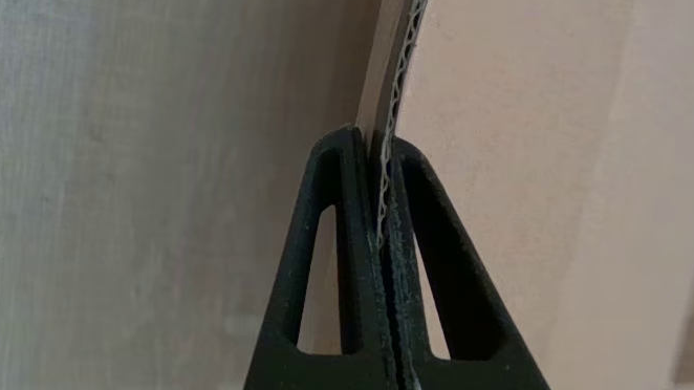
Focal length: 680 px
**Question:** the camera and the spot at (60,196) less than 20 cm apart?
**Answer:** No

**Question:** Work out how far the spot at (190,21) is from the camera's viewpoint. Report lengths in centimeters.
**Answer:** 34.8

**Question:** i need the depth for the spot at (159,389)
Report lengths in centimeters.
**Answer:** 37.7

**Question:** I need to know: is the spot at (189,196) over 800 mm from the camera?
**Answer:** No

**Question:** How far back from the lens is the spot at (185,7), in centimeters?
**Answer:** 34.6

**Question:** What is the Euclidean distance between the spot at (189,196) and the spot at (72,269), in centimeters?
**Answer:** 7.1

